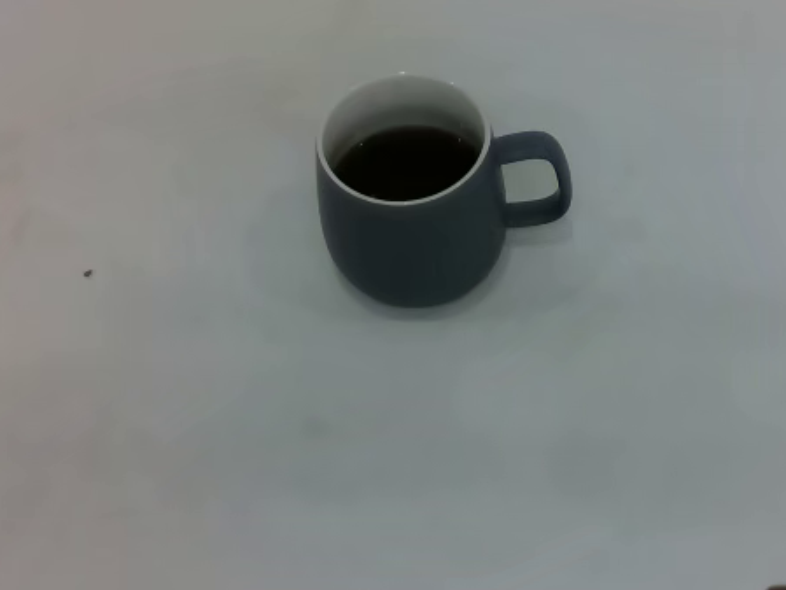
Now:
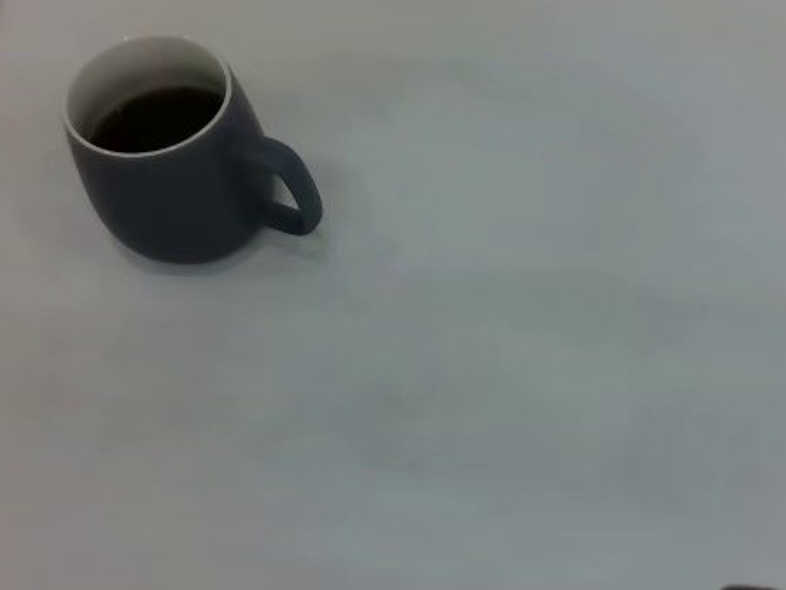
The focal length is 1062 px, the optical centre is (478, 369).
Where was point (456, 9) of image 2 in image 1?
[348, 11]
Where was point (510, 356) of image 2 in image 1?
[430, 359]
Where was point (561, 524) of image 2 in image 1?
[493, 525]
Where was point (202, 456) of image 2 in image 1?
[119, 490]
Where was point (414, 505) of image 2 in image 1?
[343, 519]
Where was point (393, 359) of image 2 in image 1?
[310, 373]
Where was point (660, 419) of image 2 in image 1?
[585, 410]
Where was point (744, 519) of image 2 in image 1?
[675, 502]
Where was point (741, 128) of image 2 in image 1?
[643, 112]
